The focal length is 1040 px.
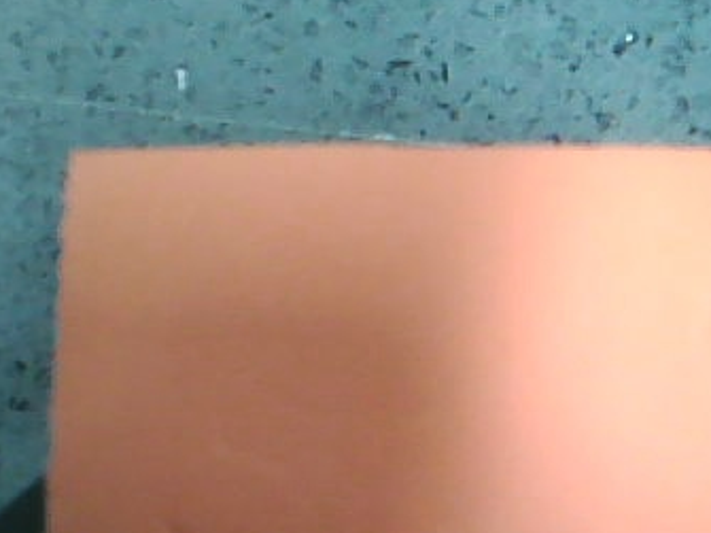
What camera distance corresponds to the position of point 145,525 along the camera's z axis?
0.08m

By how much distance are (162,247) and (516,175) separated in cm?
2.9

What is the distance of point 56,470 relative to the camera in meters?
0.09

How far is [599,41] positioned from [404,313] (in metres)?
0.09

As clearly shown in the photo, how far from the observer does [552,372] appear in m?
0.08

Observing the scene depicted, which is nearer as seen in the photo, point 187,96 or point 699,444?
point 699,444

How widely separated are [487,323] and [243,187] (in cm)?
2.3

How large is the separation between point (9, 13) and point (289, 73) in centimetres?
4.5

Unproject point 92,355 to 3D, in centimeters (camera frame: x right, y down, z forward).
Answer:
(-2.1, 0.7, 8.5)

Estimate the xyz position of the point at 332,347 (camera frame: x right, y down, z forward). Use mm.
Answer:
(-2, 6, 84)

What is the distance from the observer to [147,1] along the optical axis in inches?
6.43

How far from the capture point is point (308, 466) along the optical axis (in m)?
0.08

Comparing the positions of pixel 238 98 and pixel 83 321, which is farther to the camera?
pixel 238 98

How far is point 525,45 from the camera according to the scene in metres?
0.15

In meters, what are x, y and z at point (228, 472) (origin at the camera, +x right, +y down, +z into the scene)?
(-0.010, 0.016, 0.083)

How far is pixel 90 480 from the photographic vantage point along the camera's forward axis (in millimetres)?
85

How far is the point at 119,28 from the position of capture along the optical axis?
0.534ft

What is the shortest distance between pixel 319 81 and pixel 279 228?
2.99 inches

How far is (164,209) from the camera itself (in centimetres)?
8.6

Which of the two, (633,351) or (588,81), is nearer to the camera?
(633,351)
